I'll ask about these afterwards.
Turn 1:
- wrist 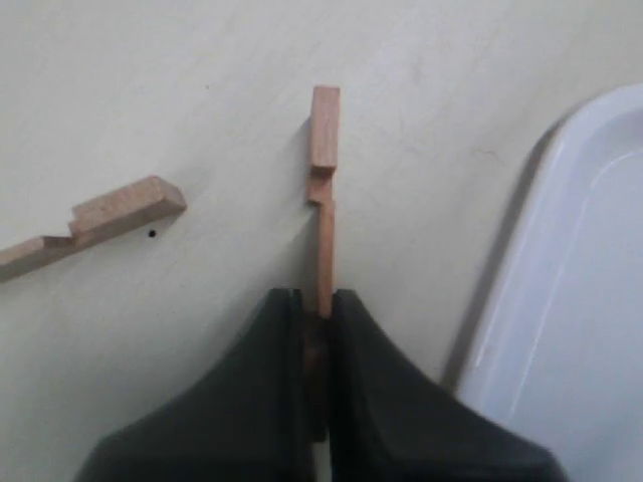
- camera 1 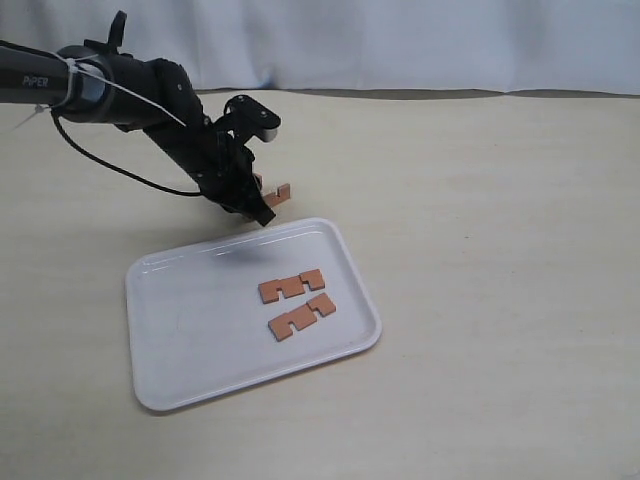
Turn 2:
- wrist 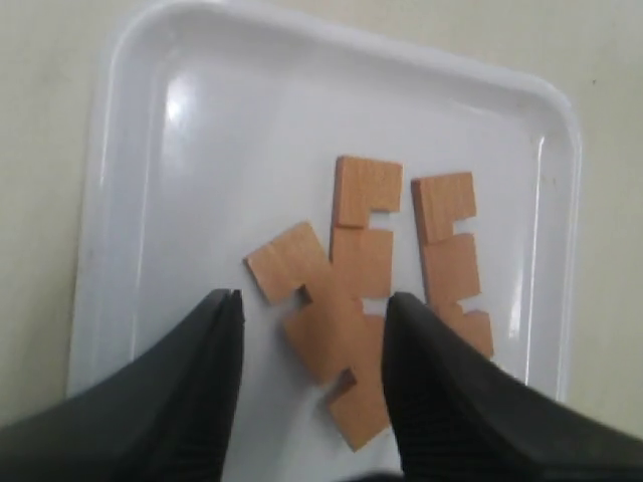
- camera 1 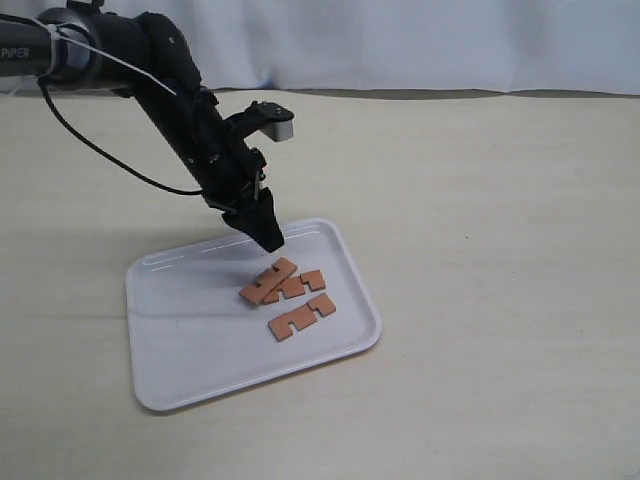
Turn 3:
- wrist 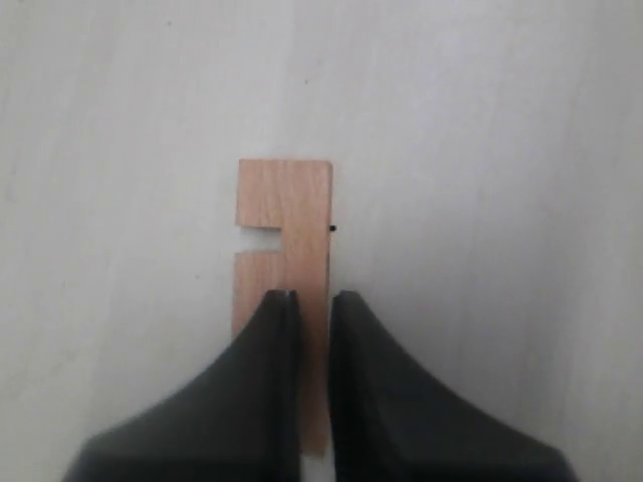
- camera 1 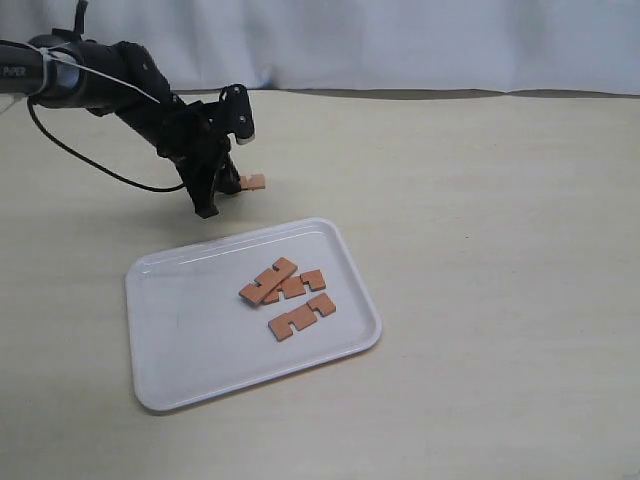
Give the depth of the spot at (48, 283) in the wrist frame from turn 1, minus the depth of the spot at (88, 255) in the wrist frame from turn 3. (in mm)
-21
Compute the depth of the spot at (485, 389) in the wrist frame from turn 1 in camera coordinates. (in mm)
125
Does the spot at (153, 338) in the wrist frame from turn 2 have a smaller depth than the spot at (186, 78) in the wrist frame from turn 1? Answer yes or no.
No
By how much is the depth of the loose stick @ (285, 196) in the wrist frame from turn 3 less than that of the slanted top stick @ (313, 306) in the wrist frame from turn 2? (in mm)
50
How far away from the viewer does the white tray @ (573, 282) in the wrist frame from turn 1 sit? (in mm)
129
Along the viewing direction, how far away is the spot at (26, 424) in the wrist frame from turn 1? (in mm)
119
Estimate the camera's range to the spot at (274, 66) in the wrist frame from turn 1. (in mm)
129
